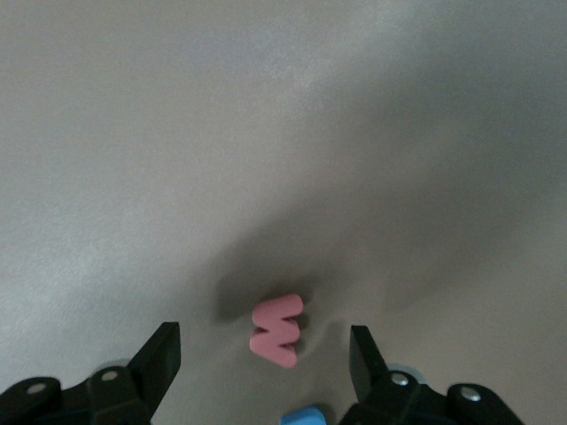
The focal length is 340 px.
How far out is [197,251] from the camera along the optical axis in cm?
17.0

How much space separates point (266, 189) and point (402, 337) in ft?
0.350

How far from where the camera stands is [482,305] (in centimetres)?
18.2

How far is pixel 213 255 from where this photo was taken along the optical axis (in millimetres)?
171

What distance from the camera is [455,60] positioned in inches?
6.63

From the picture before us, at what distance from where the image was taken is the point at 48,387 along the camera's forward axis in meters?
0.101

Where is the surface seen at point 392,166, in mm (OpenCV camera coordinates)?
(53, -25, 172)

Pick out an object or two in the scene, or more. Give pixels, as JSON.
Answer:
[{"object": "blue foam letter", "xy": [306, 414]}]

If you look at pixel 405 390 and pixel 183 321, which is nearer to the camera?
pixel 405 390

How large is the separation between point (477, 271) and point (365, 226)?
6.6 cm

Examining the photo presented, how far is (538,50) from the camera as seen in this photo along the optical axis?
17.0cm

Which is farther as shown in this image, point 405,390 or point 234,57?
point 234,57

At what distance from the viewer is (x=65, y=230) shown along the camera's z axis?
0.165m

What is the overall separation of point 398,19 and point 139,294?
18.5 centimetres

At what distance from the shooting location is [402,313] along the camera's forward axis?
180 millimetres

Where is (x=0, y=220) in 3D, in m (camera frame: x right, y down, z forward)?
(-0.137, 0.002, 0.163)

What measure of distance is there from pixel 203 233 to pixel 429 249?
4.55 inches
